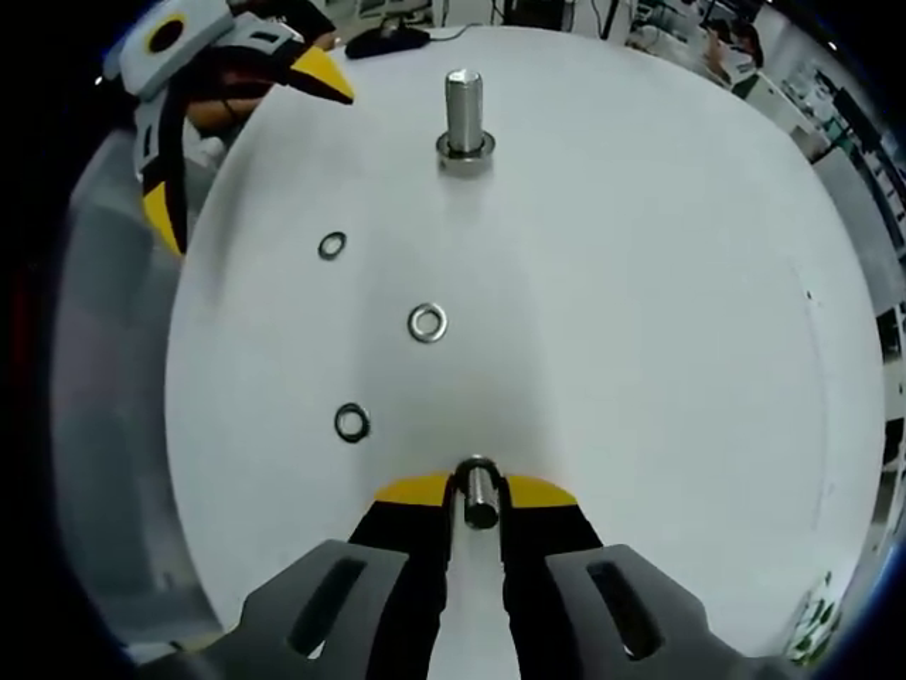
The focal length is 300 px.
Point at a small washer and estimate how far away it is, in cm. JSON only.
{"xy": [426, 310], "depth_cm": 14.4}
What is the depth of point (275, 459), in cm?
12.8
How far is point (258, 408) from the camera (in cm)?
13.4
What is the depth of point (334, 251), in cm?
15.4
